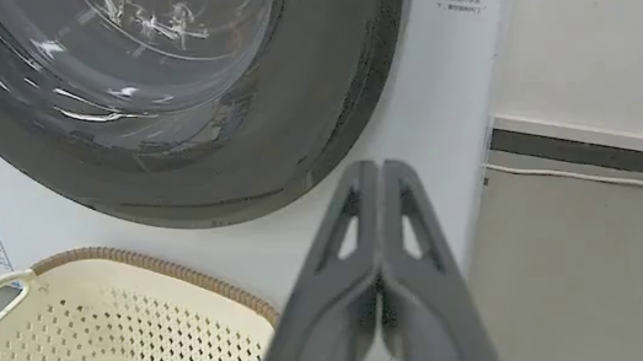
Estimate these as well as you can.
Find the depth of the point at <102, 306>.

approx. 26.9 inches

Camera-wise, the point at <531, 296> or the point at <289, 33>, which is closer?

the point at <289, 33>

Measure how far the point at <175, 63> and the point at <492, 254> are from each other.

approx. 20.9 inches

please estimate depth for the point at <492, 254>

approx. 33.6 inches

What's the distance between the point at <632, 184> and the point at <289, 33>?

approx. 30.4 inches

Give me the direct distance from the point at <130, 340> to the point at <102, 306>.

approx. 2.1 inches

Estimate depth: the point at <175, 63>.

approx. 21.3 inches

